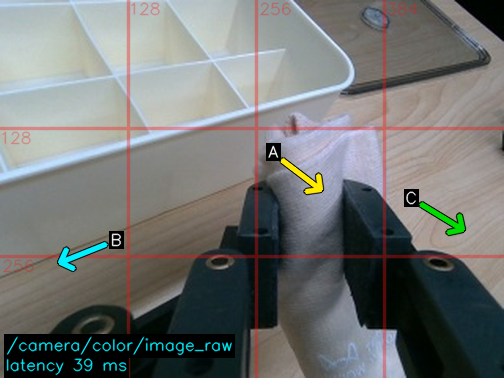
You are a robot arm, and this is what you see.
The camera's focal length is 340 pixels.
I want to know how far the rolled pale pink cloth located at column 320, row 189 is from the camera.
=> 0.094 metres.
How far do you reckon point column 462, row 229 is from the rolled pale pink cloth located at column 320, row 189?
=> 0.215 metres.
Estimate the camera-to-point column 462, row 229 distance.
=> 0.251 metres.
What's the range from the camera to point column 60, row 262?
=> 0.172 metres.
